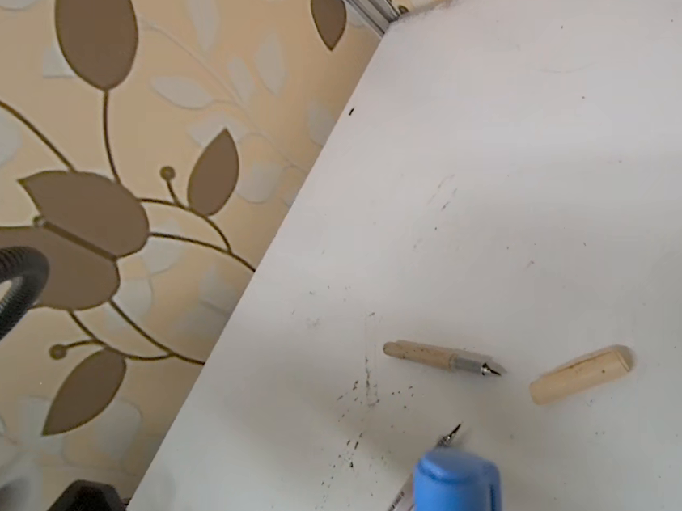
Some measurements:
nearer to lens (the surface at (285, 480) / the surface at (408, 169)) ... The surface at (285, 480)
the surface at (23, 499) ↔ the surface at (3, 103) distance ... 0.628 meters
the surface at (23, 499) distance from lens ... 0.144 meters
d(the surface at (408, 169), the surface at (552, 47)) ... 0.176 meters
farther item, the surface at (3, 103) vs the surface at (620, 481) ... The surface at (3, 103)
greater camera distance (the surface at (552, 47), the surface at (133, 114)) ... The surface at (133, 114)
